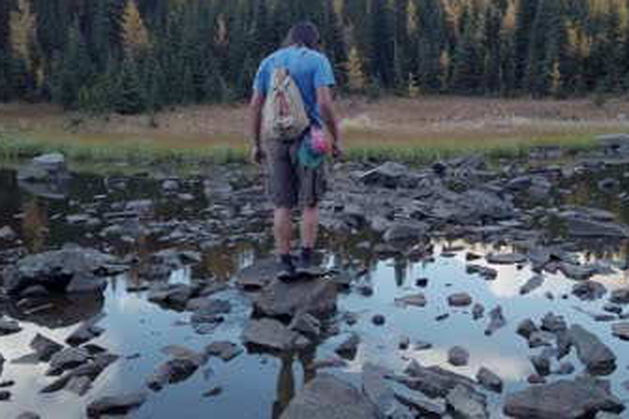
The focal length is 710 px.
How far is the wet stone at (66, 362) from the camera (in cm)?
550.4
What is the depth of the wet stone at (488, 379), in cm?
503.5
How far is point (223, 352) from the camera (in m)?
5.691
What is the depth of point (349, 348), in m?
5.738
